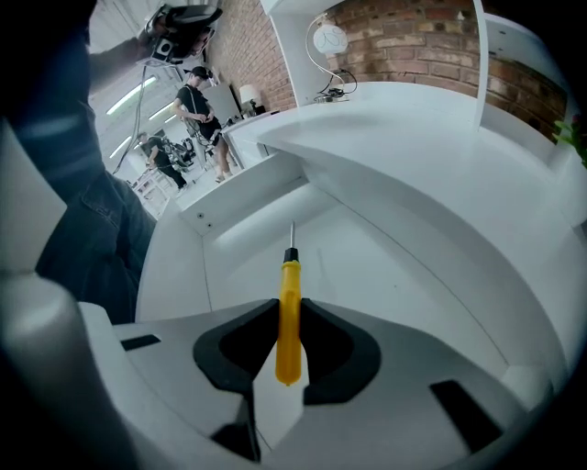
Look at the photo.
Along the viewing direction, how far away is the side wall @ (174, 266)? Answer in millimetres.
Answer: approximately 164 mm
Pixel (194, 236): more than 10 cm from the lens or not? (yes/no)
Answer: yes
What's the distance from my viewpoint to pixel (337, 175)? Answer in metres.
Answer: approximately 0.215 m
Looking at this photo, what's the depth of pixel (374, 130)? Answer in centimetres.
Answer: approximately 12.4 cm
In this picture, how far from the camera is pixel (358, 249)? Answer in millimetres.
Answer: approximately 189 mm
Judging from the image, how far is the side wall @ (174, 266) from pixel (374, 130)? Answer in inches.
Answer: approximately 12.7 in
